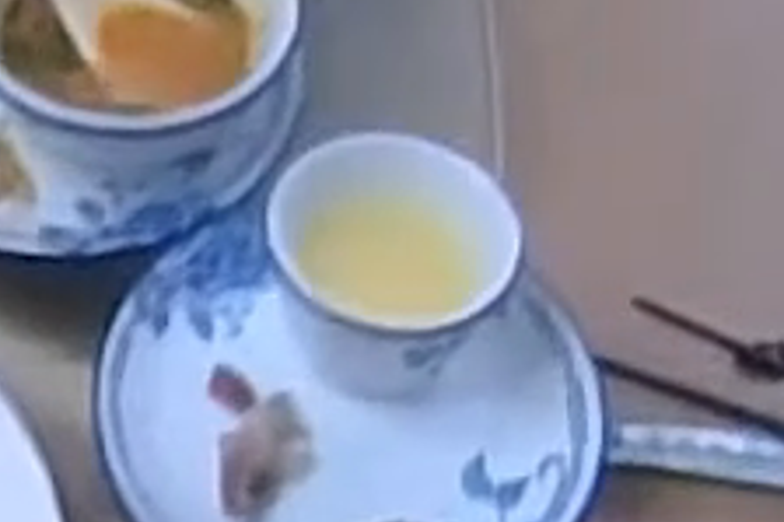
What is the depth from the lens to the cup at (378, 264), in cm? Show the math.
Opposite edges: (394, 132), (394, 399)
Physical size parallel to the image plane ≈ 8.3 cm
Size in the image = 399 − 132 = 267 px
Focal length ≈ 2020 px
Distance = focal length × physical size ÷ size in the image = 2020 × 8.3 ÷ 267 = 62.8 cm
